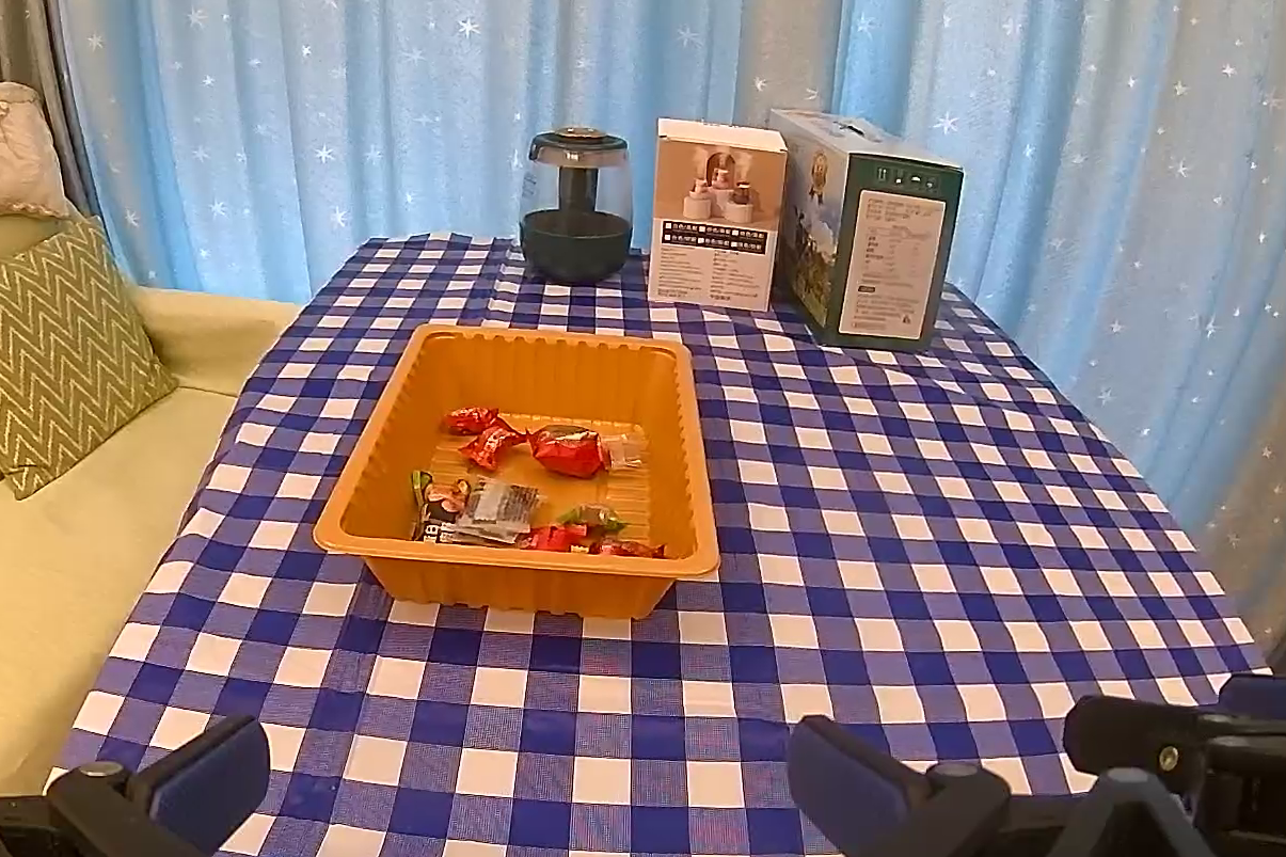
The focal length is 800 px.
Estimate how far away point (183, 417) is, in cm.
125.9
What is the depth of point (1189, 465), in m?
0.965
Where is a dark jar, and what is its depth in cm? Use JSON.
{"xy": [576, 209], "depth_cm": 82.7}
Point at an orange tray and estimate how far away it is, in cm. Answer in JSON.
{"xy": [507, 588], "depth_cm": 44.1}
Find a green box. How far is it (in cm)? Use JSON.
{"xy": [866, 226], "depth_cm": 66.6}
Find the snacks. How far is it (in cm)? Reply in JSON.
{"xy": [499, 506], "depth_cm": 48.4}
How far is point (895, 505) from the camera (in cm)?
54.9
